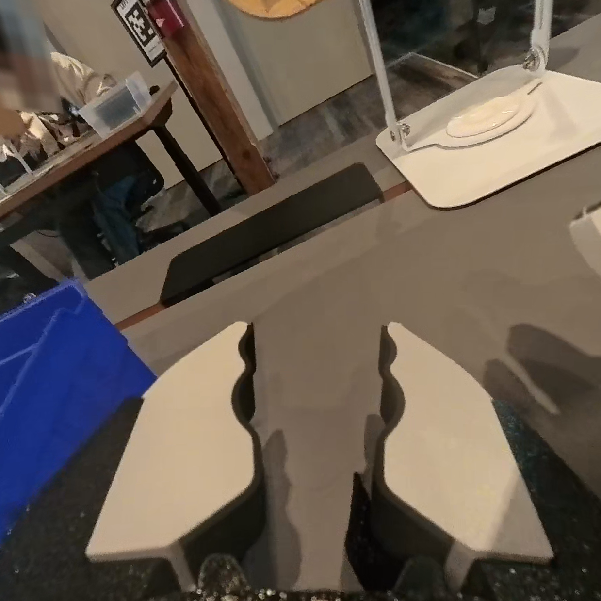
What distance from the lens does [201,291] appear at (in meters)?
0.423

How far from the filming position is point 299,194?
0.471m

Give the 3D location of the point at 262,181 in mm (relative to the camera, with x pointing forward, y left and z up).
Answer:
(2505, 220, 690)

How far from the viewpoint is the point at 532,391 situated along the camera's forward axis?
0.172m

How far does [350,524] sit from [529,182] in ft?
0.875

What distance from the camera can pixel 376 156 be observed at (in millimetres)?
449

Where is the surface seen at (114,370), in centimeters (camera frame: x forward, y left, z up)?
(24.7, 11.6, -4.6)

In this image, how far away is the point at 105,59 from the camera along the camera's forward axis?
10.716ft

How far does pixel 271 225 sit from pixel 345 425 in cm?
28.4

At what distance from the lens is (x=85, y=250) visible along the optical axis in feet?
6.621

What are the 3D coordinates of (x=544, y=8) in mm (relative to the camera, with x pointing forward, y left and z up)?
(356, -206, 239)

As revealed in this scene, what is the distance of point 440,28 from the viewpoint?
3.433m

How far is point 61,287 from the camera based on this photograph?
25.4 cm

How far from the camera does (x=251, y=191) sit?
2525 millimetres
